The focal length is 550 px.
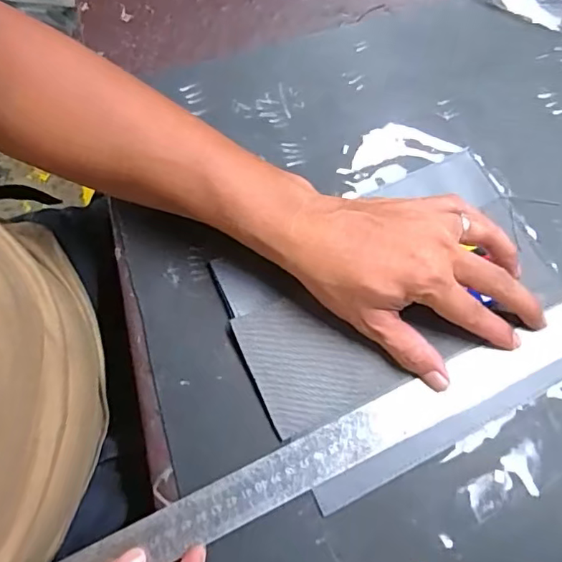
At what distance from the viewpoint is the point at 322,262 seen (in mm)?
342

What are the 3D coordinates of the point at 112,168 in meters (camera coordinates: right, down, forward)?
(-0.109, -0.074, 0.347)

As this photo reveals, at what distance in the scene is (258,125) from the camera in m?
0.434

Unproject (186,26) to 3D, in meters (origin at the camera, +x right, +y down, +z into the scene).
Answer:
(-0.085, -0.230, 0.468)

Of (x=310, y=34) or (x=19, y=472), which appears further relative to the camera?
(x=310, y=34)

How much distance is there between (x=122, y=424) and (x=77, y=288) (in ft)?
0.364

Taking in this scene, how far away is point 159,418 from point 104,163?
17.0cm

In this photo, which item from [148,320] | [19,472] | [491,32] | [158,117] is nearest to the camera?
[19,472]

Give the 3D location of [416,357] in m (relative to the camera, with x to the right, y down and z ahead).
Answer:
(0.085, 0.046, 0.359)

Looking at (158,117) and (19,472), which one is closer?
(19,472)

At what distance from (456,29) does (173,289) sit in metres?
0.330

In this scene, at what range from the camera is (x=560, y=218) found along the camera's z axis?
1.338 ft

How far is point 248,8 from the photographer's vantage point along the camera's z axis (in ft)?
1.536

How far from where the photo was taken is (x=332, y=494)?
1.167ft

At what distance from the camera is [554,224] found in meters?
0.406

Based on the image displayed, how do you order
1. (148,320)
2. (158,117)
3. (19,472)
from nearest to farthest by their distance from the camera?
(19,472), (158,117), (148,320)

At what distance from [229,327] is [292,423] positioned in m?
0.073

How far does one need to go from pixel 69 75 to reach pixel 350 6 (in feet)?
0.865

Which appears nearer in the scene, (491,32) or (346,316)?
(346,316)

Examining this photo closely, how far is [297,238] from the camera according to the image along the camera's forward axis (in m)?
0.344

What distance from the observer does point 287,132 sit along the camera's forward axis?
0.432 metres

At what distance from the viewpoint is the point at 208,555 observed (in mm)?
345

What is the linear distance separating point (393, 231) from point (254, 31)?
24.3cm
